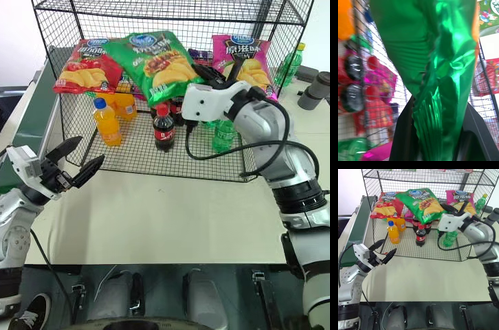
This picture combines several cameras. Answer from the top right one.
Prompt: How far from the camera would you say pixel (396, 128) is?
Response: That's 2.6 in.

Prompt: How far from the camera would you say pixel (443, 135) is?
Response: That's 2.4 in.

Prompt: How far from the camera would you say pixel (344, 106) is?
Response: That's 10.0 in.

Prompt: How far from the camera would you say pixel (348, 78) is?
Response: That's 11.0 in.

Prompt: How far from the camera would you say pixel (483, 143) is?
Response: That's 2.2 in.

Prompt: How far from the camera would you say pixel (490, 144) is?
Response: That's 2.3 in.

